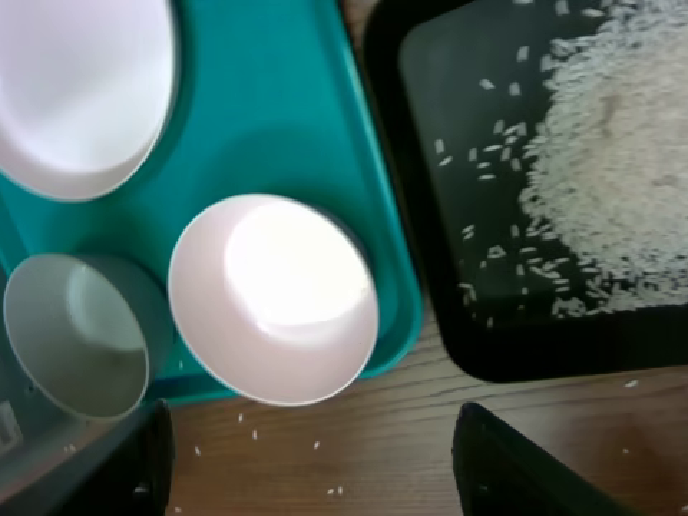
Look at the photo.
Query: How far apart are the black tray located at (435, 287) and the wood table located at (660, 432) in real space, point to point? Roughly is fine. Write numbers in words.
Result: one hundred forty-five millimetres
Query: How far apart are the point at (579, 43) and the point at (169, 33) in real space, point to point? Roughly is fine. Write numbers in words.
Result: two hundred six millimetres
Query: How far apart are the point at (154, 198) and the point at (665, 350) in real space, point to point? Roughly is fine. Write numbers in words.
Result: two hundred ninety-three millimetres
Query: How far apart are the point at (447, 390) and the point at (22, 280) in real space, point to point? Roughly is fine. Write numbers in words.
Result: two hundred eighty-six millimetres
